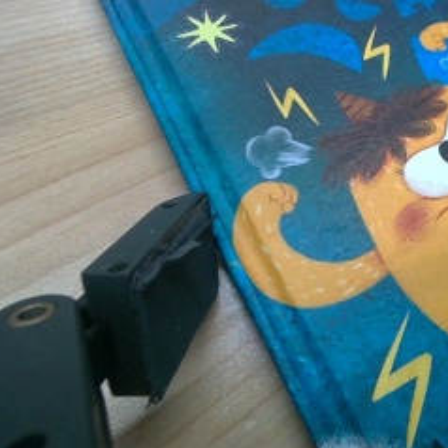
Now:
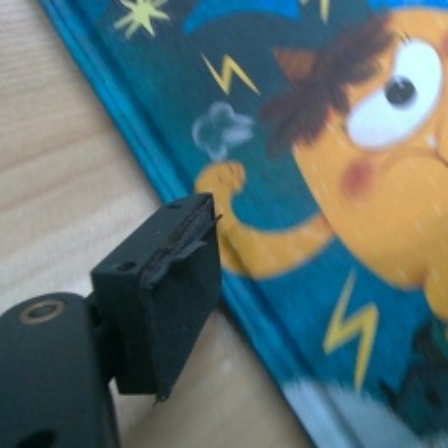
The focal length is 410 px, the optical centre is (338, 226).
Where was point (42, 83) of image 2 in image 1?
[100, 90]
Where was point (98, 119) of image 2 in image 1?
[150, 128]
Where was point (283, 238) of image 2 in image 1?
[333, 270]
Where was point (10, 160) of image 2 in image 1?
[60, 169]
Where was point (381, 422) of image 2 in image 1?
out of view
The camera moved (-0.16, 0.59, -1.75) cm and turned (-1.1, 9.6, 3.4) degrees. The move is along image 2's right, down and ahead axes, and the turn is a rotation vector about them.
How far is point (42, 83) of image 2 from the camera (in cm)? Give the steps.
In image 1: (100, 90)
Lens distortion: small
Corrected for the turn = (100, 90) rotated by (1.1, -9.6, -3.4) degrees = (-14, 82)
Disparity in x = -14 - 42 = -56 px
Pixels from centre = -14 - 338 = -352 px
Depth = (focal length × move right - pixels from centre × move ahead) / disparity = (410 × (-0.16) - (-352) × (-1.75)) / (-56) = (-65.6 - 616) / (-56) = -681.6 / (-56) = 12.2 cm
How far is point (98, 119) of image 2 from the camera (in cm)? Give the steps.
In image 1: (150, 128)
Lens distortion: small
Corrected for the turn = (150, 128) rotated by (1.1, -9.6, -3.4) degrees = (51, 124)
Disparity in x = 51 - 98 = -47 px
Pixels from centre = 51 - 338 = -287 px
Depth = (focal length × move right - pixels from centre × move ahead) / disparity = (410 × (-0.16) - (-287) × (-1.75)) / (-47) = (-65.6 - 502.25) / (-47) = -567.85 / (-47) = 12.1 cm
